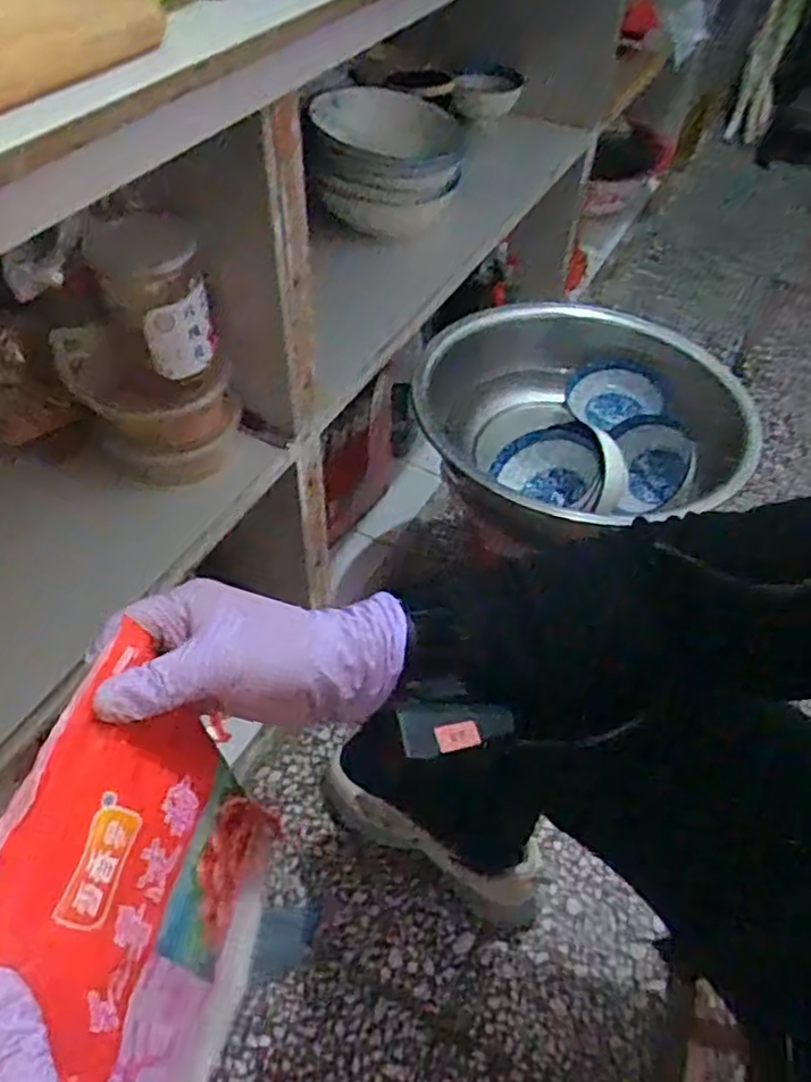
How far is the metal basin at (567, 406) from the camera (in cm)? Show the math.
Edges: (414, 415), (760, 417)
Physical span ≈ 37.1 cm
Span in the image = √((760 − 414)² + (417 − 415)²) = 346 px
Focal length ≈ 770 px
Depth = focal length × physical span / span in the image = 770 × 37.1 / 346 = 82.6 cm
